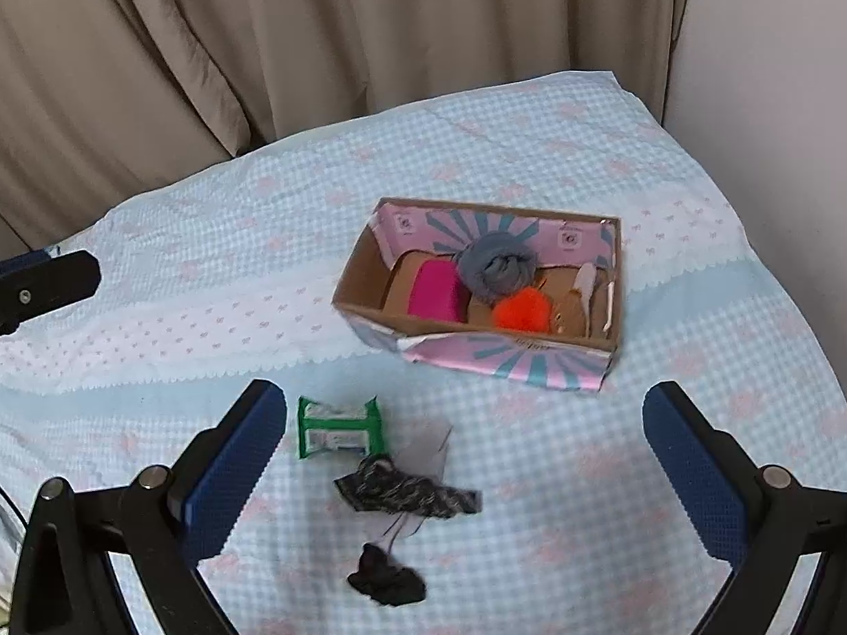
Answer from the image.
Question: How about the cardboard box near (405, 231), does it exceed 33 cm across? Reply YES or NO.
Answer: NO.

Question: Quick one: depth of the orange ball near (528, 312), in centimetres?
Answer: The camera is separated from the orange ball near (528, 312) by 46.4 cm.

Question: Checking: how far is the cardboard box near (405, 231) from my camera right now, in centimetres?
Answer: The image puts the cardboard box near (405, 231) at a depth of 56.8 cm.

